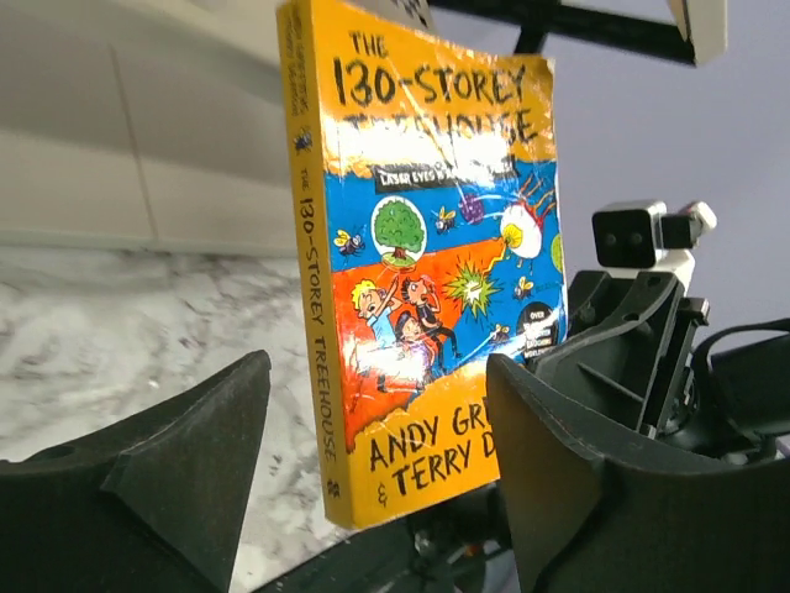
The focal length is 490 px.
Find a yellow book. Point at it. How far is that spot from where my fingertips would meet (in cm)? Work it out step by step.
Where the fingertips would meet: pixel (377, 363), depth ≈ 14.9 cm
Yellow book: pixel (421, 135), depth ≈ 20.1 cm
Ahead = object depth - fingertip depth = 20.1 - 14.9 = 5.2 cm
Right of the fingertips ≈ 1.6 cm
Down from the fingertips ≈ -8.8 cm
Total distance = √(ahead² + right² + down²) = √(5.2² + 1.6² + (-8.8)²) = 10.3 cm
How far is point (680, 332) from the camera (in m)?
0.27
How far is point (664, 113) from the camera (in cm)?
75.7
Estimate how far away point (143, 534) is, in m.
0.07
